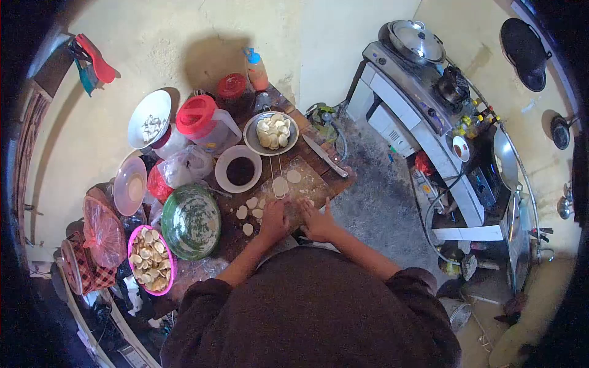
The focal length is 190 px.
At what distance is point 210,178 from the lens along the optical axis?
24.39 inches

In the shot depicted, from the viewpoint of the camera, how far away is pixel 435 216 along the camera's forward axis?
4.301 ft

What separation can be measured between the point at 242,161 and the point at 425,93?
1.06 meters

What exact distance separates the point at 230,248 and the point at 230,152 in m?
0.32

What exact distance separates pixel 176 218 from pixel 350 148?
1.35 meters

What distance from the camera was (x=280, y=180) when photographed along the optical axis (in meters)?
0.61

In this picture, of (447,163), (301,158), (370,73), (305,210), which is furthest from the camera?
(370,73)

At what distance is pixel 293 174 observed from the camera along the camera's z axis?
2.021 ft

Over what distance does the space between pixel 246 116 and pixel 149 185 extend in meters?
0.44

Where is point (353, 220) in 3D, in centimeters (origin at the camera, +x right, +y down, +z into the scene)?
(42.4, 31.3, 139.1)

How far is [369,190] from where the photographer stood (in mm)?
1435

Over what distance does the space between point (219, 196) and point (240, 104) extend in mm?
336

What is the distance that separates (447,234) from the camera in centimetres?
125.5

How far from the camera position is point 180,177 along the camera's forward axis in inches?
21.60

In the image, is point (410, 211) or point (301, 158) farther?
point (410, 211)

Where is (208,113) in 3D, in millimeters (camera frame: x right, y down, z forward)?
(-245, -179, 451)

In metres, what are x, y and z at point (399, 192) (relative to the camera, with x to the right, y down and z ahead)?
(0.850, 0.115, 1.437)

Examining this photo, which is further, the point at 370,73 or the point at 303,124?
the point at 370,73

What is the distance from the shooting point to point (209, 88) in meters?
0.57

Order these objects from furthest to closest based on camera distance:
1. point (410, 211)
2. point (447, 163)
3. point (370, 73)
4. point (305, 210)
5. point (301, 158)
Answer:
point (410, 211), point (370, 73), point (447, 163), point (301, 158), point (305, 210)

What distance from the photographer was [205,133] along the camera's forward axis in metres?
0.49

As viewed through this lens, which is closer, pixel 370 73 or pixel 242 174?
pixel 242 174

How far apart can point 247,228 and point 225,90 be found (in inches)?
18.78
